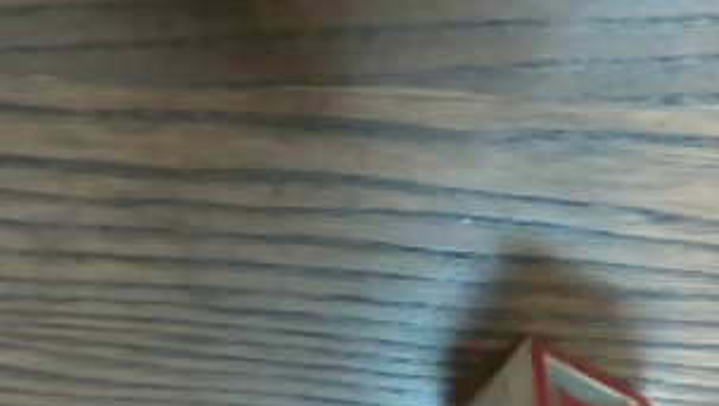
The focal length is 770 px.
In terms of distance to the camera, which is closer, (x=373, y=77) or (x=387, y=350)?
(x=373, y=77)

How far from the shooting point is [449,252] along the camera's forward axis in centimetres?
13.7

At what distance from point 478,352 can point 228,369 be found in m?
0.049

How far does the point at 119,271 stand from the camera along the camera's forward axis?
14.5 centimetres

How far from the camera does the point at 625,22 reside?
11.8cm

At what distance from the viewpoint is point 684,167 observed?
0.413 ft

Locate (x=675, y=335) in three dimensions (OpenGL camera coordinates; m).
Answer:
(0.060, -0.025, -0.140)

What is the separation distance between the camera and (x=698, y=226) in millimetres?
130

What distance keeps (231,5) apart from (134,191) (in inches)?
1.45

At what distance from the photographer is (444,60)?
0.123 meters

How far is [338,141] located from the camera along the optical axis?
0.428ft

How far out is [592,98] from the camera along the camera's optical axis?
0.123m

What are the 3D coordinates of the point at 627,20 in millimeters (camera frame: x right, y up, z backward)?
(41, 28, -118)

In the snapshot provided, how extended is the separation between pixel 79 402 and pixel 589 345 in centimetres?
10.2

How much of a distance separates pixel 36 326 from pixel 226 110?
0.193 ft

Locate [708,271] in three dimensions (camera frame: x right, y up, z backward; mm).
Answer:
(64, -12, -133)

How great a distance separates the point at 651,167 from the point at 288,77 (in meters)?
0.062

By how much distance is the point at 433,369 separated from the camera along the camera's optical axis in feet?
0.485

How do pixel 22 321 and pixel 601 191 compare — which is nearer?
pixel 601 191

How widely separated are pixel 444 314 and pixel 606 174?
0.039 metres
